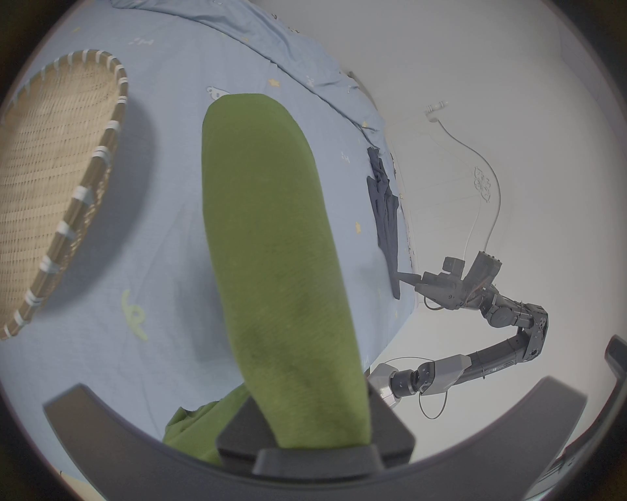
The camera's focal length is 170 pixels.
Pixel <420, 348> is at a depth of 37 in.
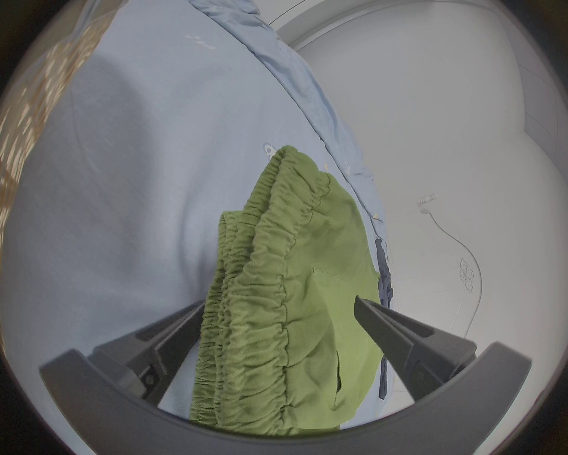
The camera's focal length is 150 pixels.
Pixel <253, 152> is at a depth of 6 in.
